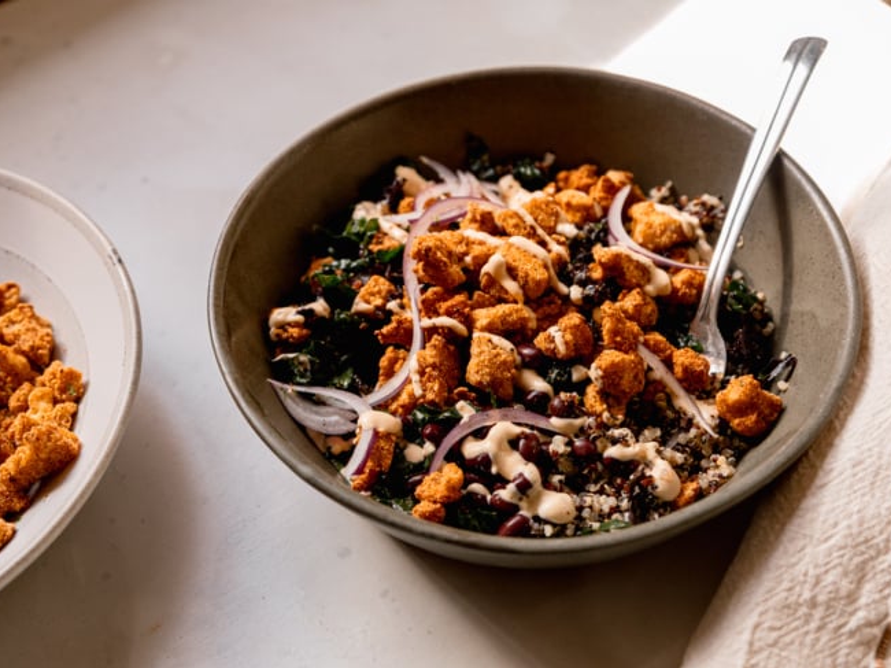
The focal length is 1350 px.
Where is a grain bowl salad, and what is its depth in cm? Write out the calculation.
Pixel: (525, 349)
Edges: (266, 320), (784, 377)
Size in the image = √((784 - 266)² + (377 - 320)²) = 521 px
Actual size ≈ 17.3 cm
Depth = focal length × actual size / size in the image = 1350 × 17.3 / 521 = 44.8 cm
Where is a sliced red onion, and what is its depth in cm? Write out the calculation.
Pixel: (488, 421)
Edges: (432, 454), (546, 416)
Size in the image = √((546 - 432)² + (454 - 416)²) = 120 px
Actual size ≈ 3.8 cm
Depth = focal length × actual size / size in the image = 1350 × 3.8 / 120 = 42.8 cm
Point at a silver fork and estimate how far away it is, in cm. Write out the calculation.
Pixel: (747, 194)
Edges: (712, 377), (805, 37)
Size in the image = √((805 - 712)² + (377 - 37)²) = 352 px
Actual size ≈ 12.0 cm
Depth = focal length × actual size / size in the image = 1350 × 12.0 / 352 = 46.0 cm
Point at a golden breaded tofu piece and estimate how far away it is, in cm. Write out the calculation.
Pixel: (39, 454)
Edges: (0, 482), (71, 432)
Size in the image = √((71 - 0)² + (482 - 432)²) = 87 px
Actual size ≈ 2.8 cm
Depth = focal length × actual size / size in the image = 1350 × 2.8 / 87 = 43.4 cm
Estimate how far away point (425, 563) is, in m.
0.444
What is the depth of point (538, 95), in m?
0.513
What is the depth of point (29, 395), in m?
0.461
